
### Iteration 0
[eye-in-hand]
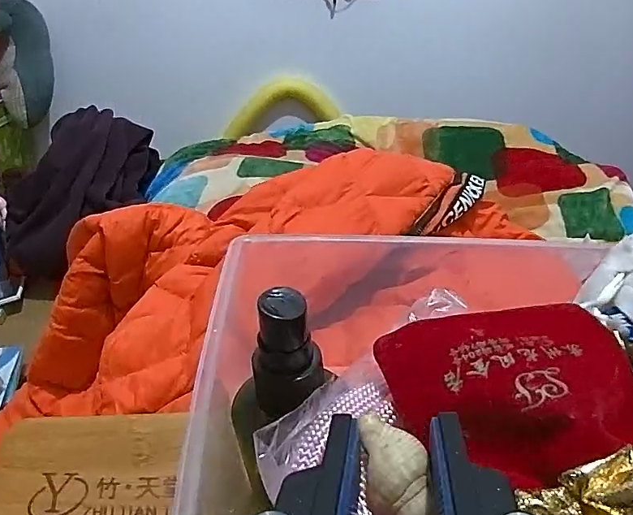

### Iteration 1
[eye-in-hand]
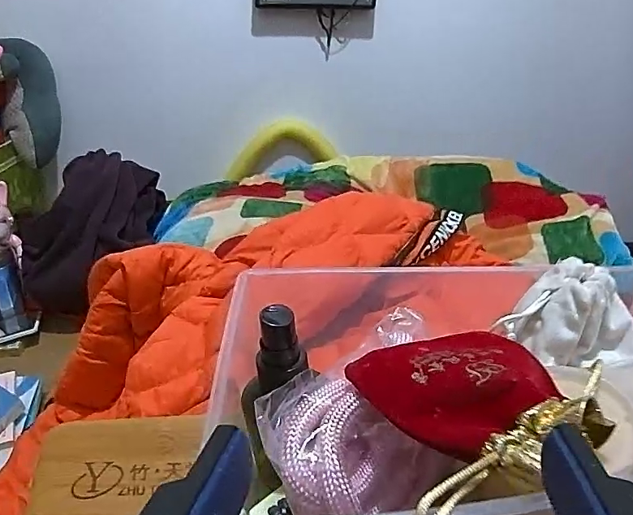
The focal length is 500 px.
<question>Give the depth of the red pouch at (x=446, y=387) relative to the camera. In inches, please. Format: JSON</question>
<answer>{"estimate_in": 6.7}</answer>
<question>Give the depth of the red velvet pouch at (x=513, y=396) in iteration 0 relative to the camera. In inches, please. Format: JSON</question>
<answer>{"estimate_in": 4.6}</answer>
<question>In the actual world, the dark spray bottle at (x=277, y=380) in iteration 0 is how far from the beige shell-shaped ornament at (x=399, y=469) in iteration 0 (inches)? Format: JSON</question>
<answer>{"estimate_in": 1.9}</answer>
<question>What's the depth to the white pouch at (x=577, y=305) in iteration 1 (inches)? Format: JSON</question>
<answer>{"estimate_in": 8.8}</answer>
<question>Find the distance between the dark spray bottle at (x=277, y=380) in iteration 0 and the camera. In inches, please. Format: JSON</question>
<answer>{"estimate_in": 5.5}</answer>
